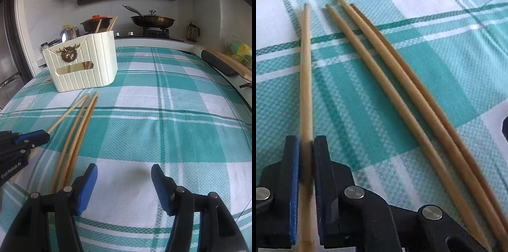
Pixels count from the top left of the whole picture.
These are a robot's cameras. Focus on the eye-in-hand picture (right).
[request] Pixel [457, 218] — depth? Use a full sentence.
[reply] The camera's distance to pixel [457, 218] comes out to 12.7cm.
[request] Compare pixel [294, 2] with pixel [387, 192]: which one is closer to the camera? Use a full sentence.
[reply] Of pixel [294, 2] and pixel [387, 192], the camera is closer to pixel [387, 192].
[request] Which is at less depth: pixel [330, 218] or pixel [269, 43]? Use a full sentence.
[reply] Between pixel [330, 218] and pixel [269, 43], the one more in the foreground is pixel [330, 218].
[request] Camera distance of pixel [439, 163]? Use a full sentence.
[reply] The image puts pixel [439, 163] at a depth of 13.7cm.
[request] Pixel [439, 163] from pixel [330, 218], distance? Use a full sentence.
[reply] Pixel [439, 163] and pixel [330, 218] sit about 8.0cm from each other.
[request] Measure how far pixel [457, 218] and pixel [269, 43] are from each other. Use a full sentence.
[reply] The straight-line distance between pixel [457, 218] and pixel [269, 43] is 16.2cm.
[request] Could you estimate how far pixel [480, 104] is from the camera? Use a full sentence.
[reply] The camera sees pixel [480, 104] at a depth of 17.1cm.
